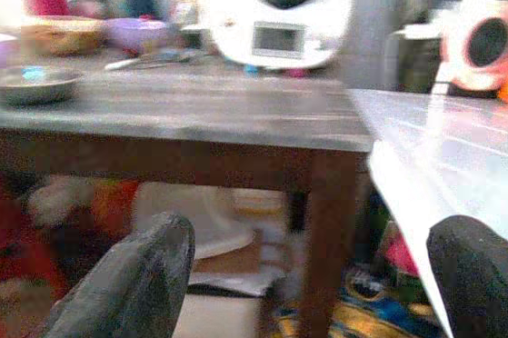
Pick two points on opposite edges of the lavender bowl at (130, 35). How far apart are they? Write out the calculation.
Physical size ≈ 14.4 cm
Edges: (108, 35), (169, 35)
Size in pixels = 169 − 108 = 61 px
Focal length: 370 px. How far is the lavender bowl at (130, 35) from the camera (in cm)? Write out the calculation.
Distance from the camera = focal length × physical size / size in pixels = 370 × 14.4 / 61 = 87.3 cm
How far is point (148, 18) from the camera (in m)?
0.981
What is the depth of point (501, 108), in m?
0.663
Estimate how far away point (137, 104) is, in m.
0.515
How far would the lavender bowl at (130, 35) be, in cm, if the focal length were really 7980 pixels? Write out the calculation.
Distance from the camera = focal length × physical size / size in pixels = 7980 × 14.4 / 61 = 1883.8 cm
